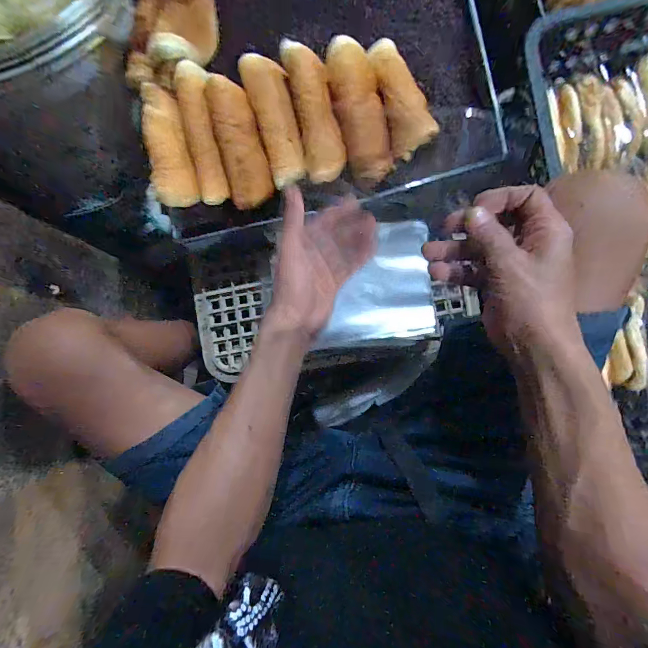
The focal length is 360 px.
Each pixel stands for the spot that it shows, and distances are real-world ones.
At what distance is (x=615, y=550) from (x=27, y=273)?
58.9 centimetres

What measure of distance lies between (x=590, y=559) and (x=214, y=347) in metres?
0.483

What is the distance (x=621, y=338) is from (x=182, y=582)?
57.0 centimetres

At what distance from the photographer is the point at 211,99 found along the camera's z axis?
0.465 meters

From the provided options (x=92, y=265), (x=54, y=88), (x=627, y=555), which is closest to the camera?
(x=627, y=555)

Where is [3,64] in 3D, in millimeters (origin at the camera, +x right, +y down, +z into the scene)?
(-332, -265, 398)

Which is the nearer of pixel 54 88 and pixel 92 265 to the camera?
pixel 54 88

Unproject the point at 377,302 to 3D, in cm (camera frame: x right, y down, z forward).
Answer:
(7.4, -2.7, 51.5)

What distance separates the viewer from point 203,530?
26.8 centimetres

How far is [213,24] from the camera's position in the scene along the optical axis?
517 mm

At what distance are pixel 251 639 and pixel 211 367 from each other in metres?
0.384

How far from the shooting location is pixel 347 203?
389 millimetres

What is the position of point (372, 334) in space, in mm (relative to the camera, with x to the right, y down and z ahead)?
(65, 17, 502)

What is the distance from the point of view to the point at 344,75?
451 mm

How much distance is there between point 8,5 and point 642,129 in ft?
2.923

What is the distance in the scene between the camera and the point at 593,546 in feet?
0.748

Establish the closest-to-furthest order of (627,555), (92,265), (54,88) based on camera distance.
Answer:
(627,555) < (54,88) < (92,265)

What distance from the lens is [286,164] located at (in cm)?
46.7

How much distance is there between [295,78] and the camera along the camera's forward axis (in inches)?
17.78

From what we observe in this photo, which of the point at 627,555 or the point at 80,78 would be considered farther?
the point at 80,78

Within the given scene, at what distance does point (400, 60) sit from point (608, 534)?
0.503 meters

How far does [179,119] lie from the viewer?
0.482 meters
